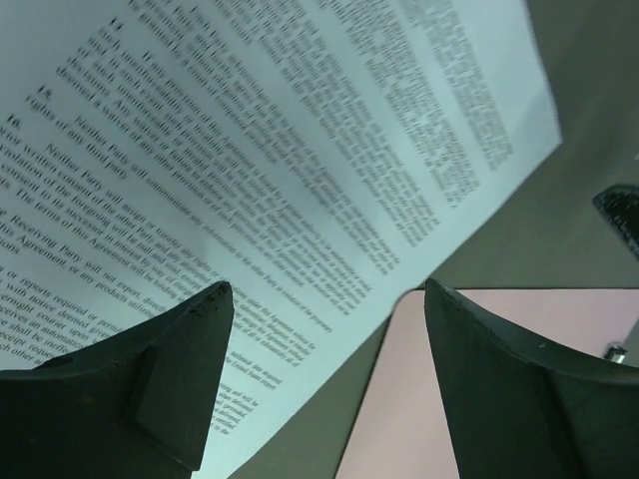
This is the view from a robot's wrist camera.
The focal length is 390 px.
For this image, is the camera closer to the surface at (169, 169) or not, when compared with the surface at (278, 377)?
Yes.
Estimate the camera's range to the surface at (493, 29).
7.1 in.
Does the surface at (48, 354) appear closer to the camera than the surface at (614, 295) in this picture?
Yes.
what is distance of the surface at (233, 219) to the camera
Roughly 6.4 in from the viewpoint.
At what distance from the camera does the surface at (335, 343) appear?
8.6 in, roughly.
